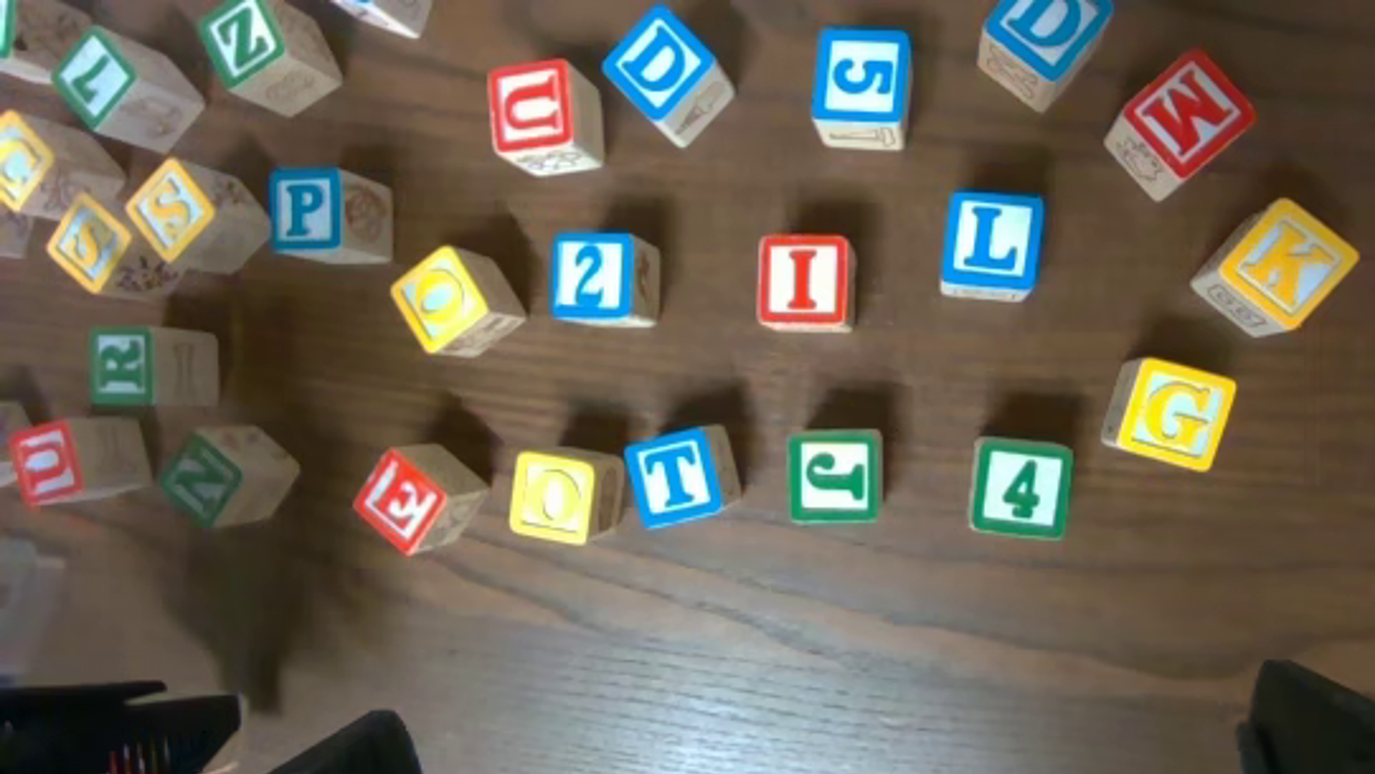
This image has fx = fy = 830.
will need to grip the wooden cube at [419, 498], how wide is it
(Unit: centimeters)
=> It measures about 4 centimeters.
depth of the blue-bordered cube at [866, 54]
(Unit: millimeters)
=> Somewhere near 268 millimeters.
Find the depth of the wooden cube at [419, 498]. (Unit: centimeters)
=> Somewhere near 30 centimeters.
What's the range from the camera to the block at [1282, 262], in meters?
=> About 0.25 meters from the camera.
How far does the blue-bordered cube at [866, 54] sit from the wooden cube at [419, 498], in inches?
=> That's roughly 9 inches.
